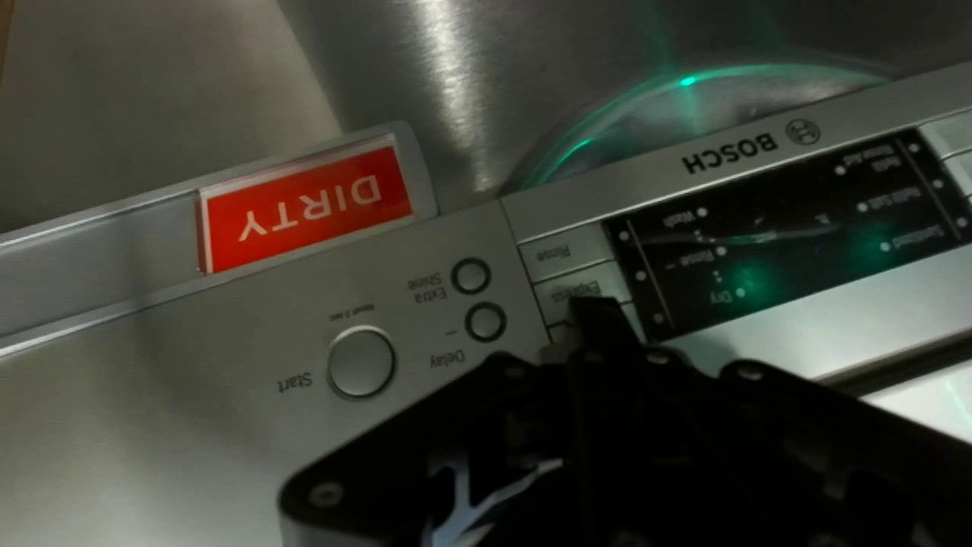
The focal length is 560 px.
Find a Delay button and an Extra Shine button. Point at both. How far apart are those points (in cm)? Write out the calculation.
Delay button: at (484, 324), depth ≈ 17.8 cm
Extra Shine button: at (470, 276), depth ≈ 18.4 cm
Offset in the image plane ≈ 1.6 cm
Depth offset = 18.4 - 17.8 = 0.6 cm
Distance = √(offset in the image plane² + depth offset²) = √(1.6² + 0.6²) = 1.7 cm
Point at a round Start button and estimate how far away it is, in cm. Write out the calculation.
Position in the image: (362, 362)
Opposite edges: (361, 325), (361, 398)
Span in the image = 398 - 325 = 73 px
Physical span ≈ 2.3 cm
Distance from the camera = focal length · physical span / span in the image = 560 · 2.3 / 73 = 17.6 cm
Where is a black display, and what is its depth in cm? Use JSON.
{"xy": [806, 235], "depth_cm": 18.6}
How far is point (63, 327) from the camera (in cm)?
19.0
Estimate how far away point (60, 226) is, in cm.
21.2
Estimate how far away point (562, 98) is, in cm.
23.6
